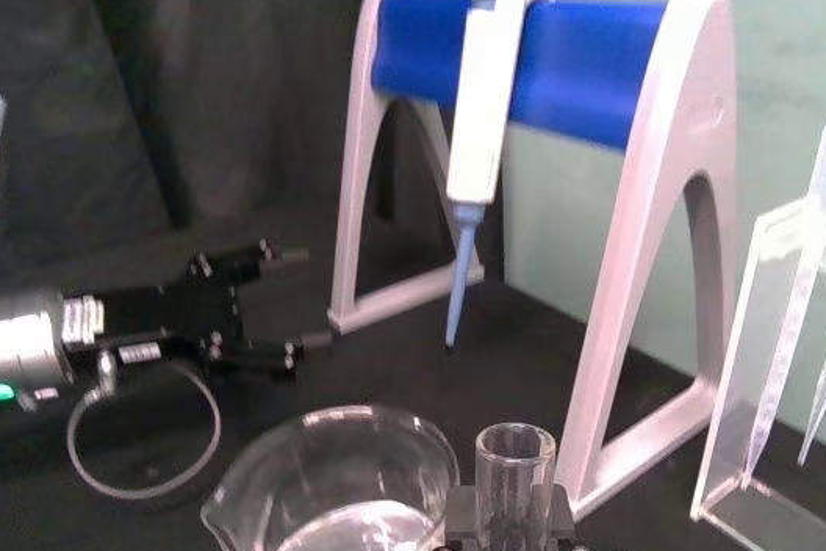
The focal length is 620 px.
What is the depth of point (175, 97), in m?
0.713
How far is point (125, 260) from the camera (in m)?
0.705
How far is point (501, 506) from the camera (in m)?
0.140
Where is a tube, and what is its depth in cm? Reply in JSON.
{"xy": [513, 479], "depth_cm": 13.8}
